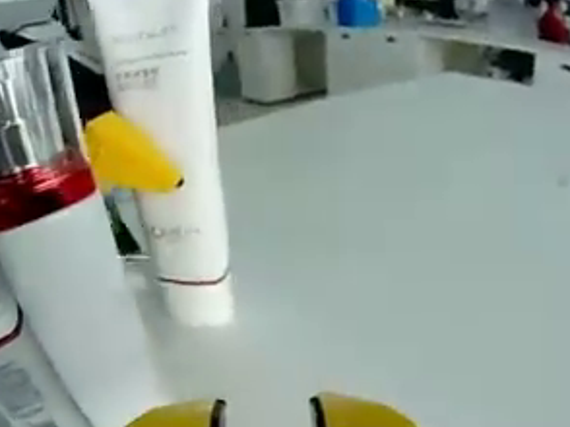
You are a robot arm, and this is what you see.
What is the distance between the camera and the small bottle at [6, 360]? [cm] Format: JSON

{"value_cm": 10.4}

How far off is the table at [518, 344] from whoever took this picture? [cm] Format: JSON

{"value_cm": 19.1}

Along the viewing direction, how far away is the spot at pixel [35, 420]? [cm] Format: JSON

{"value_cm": 11.4}

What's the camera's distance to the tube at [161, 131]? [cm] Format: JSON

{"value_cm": 17.3}

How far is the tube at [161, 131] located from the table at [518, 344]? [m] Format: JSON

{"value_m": 0.214}

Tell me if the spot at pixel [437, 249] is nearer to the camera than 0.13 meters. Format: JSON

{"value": false}

